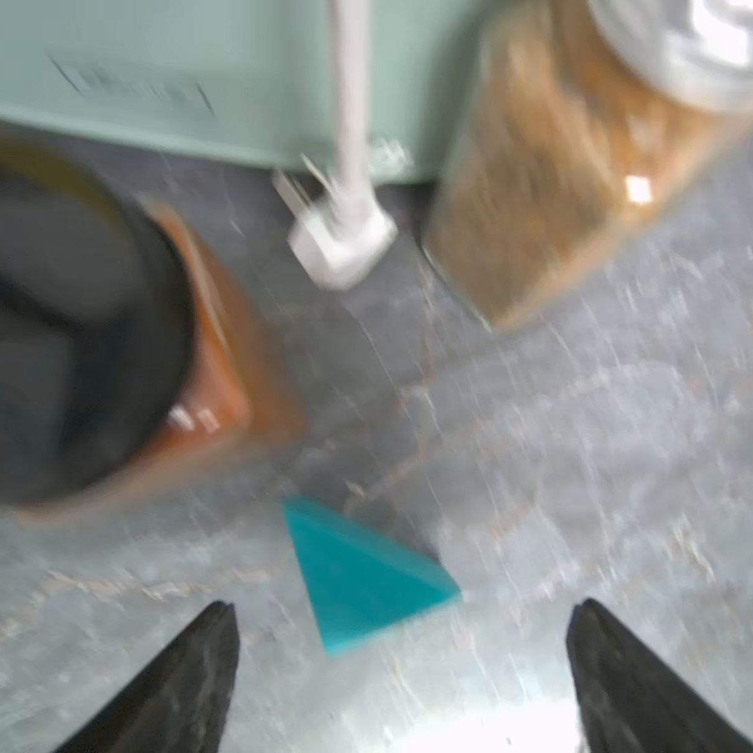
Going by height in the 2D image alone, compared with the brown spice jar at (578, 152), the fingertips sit lower.
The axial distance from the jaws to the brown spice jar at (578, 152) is 0.026 metres.
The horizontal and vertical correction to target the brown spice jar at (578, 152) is 0.033 metres right and 0.088 metres up.
